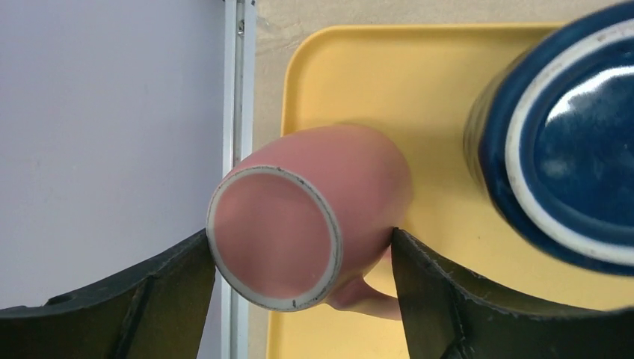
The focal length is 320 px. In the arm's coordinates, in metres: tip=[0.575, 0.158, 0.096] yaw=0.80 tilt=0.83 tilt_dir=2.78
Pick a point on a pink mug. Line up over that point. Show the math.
Pink mug: pixel (311, 200)
Spot straight below the gripper: (304, 235)
Gap right in the picture ≈ 0.019 m
Gap up in the picture ≈ 0.022 m
Picture right, in the arm's axes = (cos(yaw), sin(yaw)) = (cos(0.80), sin(0.80)) = (0.697, 0.717)
Picture up, in the arm's axes = (-sin(yaw), cos(yaw)) = (-0.717, 0.697)
Move = gap right · picture right + gap up · picture up = 0.019 · (0.697, 0.717) + 0.022 · (-0.717, 0.697) = (-0.003, 0.029) m
New position = tip + move = (0.575, 0.158) + (-0.003, 0.029) = (0.572, 0.187) m
Length of the move = √((-0.003)² + 0.029²) = 0.029 m
Lined up already (within 0.02 m)? 0.029 ≥ 0.02, so no
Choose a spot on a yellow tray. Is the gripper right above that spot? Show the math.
Yellow tray: pixel (392, 78)
Spot straight below the gripper: (304, 235)
Gap right in the picture ≈ 0.025 m
Gap up in the picture ≈ 0.082 m
Picture right, in the arm's axes = (cos(yaw), sin(yaw)) = (cos(0.80), sin(0.80)) = (0.697, 0.717)
Picture up, in the arm's axes = (-sin(yaw), cos(yaw)) = (-0.717, 0.697)
Move = gap right · picture right + gap up · picture up = 0.025 · (0.697, 0.717) + 0.082 · (-0.717, 0.697) = (-0.041, 0.075) m
New position = tip + move = (0.575, 0.158) + (-0.041, 0.075) = (0.534, 0.233) m
Length of the move = √((-0.041)² + 0.075²) = 0.085 m
Lined up (within 0.02 m)? 0.085 ≥ 0.02, so no
